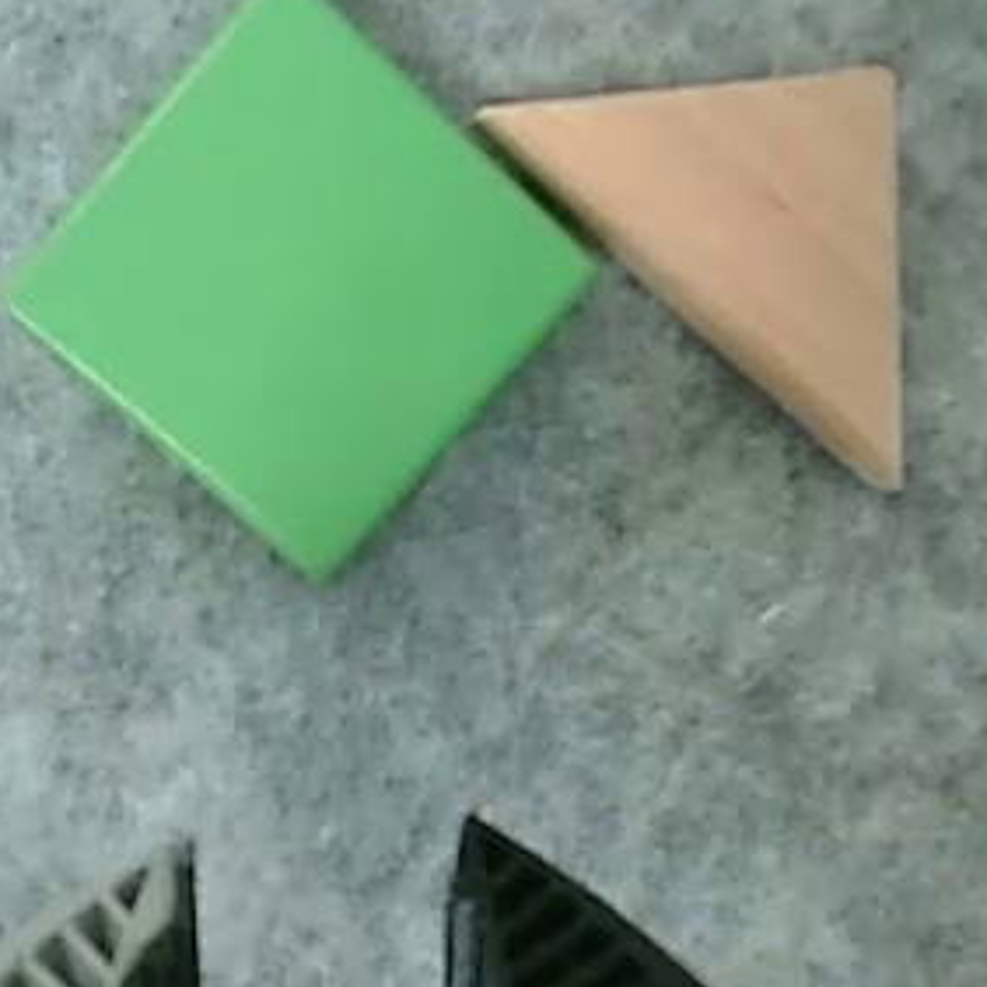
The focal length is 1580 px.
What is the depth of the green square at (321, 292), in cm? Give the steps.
Real span ≈ 3.4 cm
Edges: (141, 132), (465, 421)
Apparent span = √((465 − 141)² + (421 − 132)²) = 434 px
Depth = focal length × real span ÷ apparent span = 1580 × 3.4 ÷ 434 = 12.4 cm
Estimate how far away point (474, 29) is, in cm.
13.4
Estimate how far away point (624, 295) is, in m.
0.139
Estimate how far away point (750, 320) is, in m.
0.132
